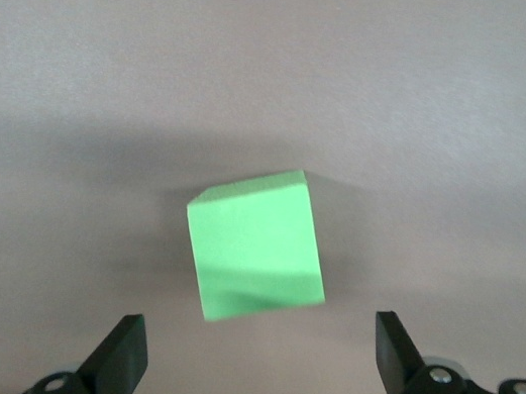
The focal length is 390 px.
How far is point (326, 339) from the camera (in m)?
0.254
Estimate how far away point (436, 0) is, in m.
0.227
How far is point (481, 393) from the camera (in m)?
0.104
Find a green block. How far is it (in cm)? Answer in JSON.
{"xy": [250, 225], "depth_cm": 18.7}
